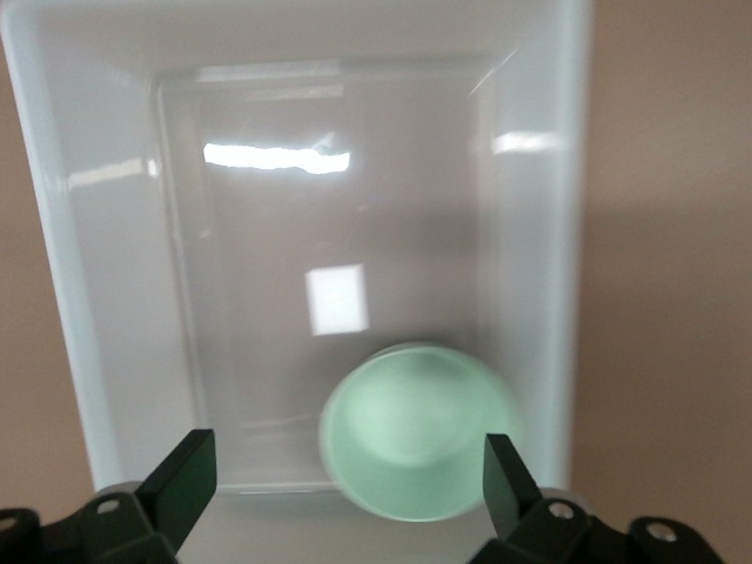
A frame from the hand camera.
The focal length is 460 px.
**Would the hand remain short of the mint-green bowl at <417, 429> following a 40 centimeters forward move along its axis? (yes/no)**
no

**Tell me which way, left or right, the TCP should go for the mint-green bowl at <417, 429>.**
right

